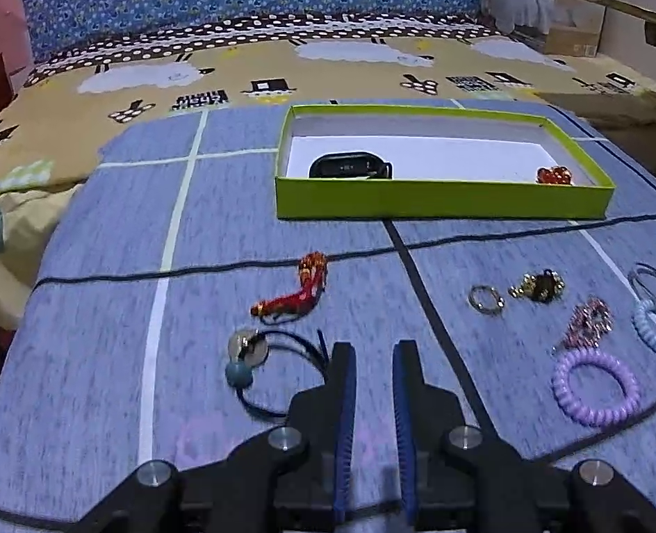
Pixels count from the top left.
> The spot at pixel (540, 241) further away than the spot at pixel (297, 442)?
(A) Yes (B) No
A
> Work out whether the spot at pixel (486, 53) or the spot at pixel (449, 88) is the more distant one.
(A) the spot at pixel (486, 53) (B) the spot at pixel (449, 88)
A
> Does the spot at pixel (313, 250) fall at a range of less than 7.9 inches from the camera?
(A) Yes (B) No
B
